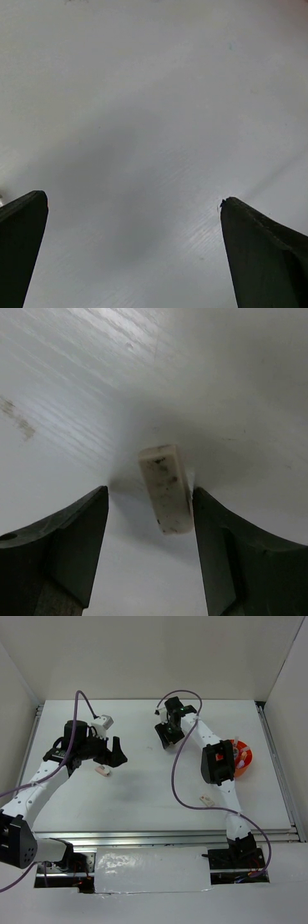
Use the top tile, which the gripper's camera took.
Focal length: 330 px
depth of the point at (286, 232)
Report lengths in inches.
3.9 in.
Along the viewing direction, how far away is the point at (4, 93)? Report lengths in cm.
30.6 cm.
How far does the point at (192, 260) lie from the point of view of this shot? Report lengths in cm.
35.6 cm.
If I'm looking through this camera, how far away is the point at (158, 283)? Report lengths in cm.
34.0 cm.
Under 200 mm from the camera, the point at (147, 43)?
Nope.
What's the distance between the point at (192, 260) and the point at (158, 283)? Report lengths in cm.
4.5 cm.
